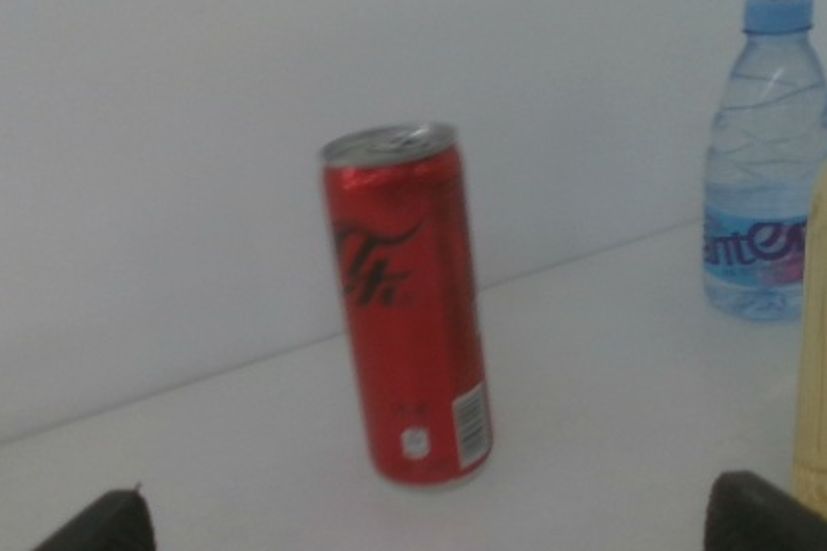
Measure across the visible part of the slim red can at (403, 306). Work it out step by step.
Actual span ≈ 5.0 cm
Edge pixels: (345, 313), (474, 298)
Apparent span = sqrt((474 - 345)^2 + (313 - 298)^2) = 130 px
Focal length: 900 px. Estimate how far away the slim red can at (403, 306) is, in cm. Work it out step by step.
Depth = focal length * actual span / apparent span = 900 * 5.0 / 130 = 34.6 cm
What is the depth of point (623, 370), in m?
0.465
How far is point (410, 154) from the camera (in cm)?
31.7
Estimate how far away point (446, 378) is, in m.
0.359
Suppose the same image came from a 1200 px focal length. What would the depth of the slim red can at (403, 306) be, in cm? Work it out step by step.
Depth = focal length * actual span / apparent span = 1200 * 5.0 / 130 = 46.2 cm
